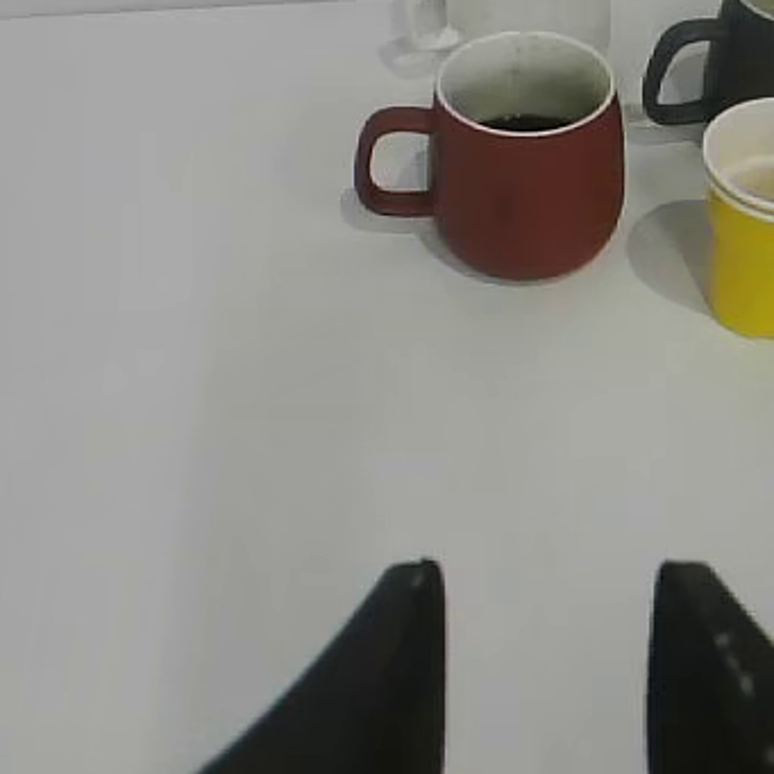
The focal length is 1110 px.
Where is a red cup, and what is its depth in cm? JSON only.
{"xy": [511, 187], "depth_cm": 46.0}
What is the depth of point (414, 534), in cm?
41.4
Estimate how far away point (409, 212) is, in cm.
51.4
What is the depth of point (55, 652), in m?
0.381
